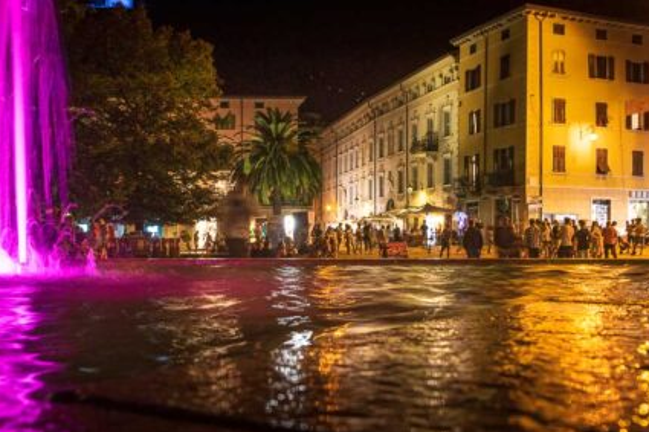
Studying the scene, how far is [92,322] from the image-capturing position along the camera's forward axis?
1079 cm

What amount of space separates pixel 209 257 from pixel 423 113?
33.7 m

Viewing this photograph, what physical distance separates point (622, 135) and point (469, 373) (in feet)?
170

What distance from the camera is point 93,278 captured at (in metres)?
20.9

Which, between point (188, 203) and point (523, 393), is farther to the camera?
point (188, 203)

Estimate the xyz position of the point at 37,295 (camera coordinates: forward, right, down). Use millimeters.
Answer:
(15186, -5518, 1527)

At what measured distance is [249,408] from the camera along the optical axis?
5.32 metres

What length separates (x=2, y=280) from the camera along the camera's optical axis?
1956 cm

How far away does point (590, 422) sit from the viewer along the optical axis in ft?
16.6

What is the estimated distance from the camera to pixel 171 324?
35.1ft

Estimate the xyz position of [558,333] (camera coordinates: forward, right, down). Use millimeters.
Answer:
(9434, 2709, 1366)

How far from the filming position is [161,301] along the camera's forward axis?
14.3 metres

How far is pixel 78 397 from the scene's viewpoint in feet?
18.5

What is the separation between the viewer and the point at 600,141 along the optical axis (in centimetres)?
5395

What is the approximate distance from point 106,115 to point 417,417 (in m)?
34.0

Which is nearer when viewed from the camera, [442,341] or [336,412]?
[336,412]

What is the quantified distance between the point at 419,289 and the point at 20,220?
1427 centimetres

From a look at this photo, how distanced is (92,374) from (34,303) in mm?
7361

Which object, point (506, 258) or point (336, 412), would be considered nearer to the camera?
point (336, 412)

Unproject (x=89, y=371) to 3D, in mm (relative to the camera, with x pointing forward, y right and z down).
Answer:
(7022, -2085, 1381)

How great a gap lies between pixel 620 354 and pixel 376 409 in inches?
138

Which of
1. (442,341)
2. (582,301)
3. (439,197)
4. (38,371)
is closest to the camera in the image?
(38,371)

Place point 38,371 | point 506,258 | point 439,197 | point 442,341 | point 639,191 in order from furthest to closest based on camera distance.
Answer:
point 439,197, point 639,191, point 506,258, point 442,341, point 38,371
